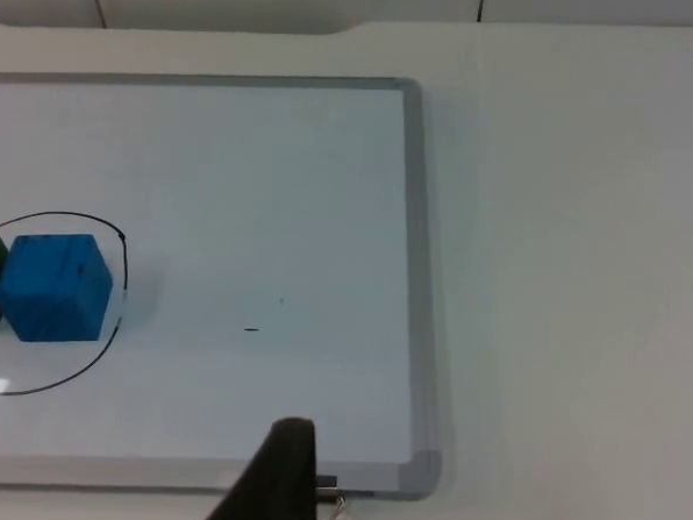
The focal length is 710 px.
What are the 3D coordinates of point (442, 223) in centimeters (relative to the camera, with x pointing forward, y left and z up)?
(53.0, -7.2, 2.7)

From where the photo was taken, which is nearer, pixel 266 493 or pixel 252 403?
pixel 266 493

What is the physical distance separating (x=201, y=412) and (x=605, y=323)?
0.868ft

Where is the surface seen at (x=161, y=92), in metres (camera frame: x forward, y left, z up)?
(0.636, 0.164, 0.149)

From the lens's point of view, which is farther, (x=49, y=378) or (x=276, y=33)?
(x=276, y=33)

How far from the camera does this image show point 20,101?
63.1 centimetres

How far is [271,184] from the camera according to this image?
555 mm

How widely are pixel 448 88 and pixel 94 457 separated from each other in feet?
1.400

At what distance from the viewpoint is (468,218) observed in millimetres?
534

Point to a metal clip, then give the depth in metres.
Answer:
(330, 507), 0.387 metres

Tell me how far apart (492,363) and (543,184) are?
0.579 ft

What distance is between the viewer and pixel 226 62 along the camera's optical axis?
0.676 metres

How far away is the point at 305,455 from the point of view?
10.2 cm

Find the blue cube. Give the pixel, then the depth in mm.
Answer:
(55, 286), 421 mm

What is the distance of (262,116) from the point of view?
2.005 ft

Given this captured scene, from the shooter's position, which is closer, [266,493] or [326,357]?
[266,493]

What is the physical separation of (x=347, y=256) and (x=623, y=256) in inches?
7.71

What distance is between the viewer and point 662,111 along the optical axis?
2.015 ft

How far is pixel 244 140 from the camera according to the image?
0.592 metres
